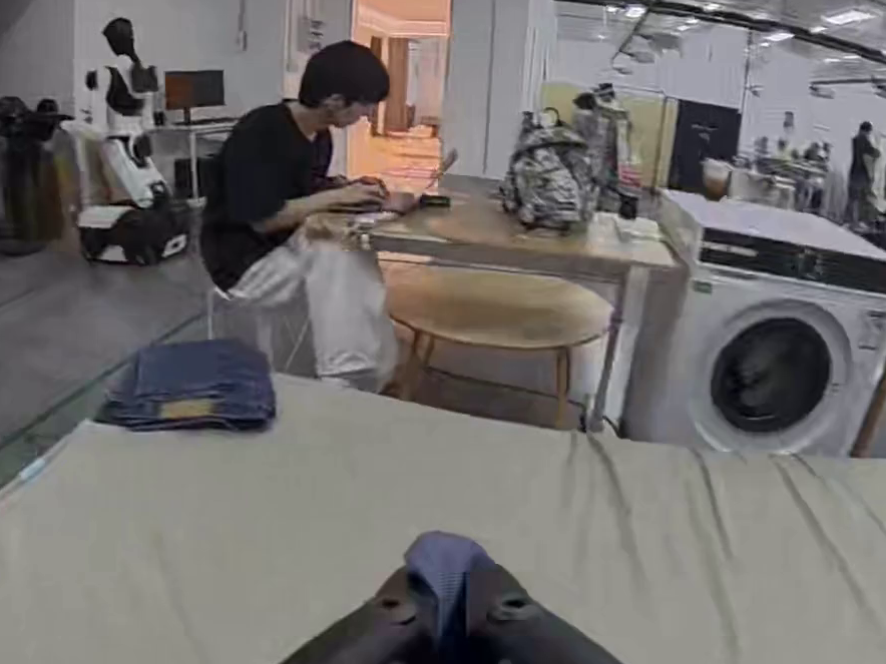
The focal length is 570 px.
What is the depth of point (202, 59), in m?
5.090
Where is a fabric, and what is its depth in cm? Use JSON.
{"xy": [354, 340], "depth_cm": 151.1}
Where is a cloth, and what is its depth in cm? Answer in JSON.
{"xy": [268, 163], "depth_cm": 149.0}
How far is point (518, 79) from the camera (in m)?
5.741
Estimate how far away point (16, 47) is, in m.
3.650
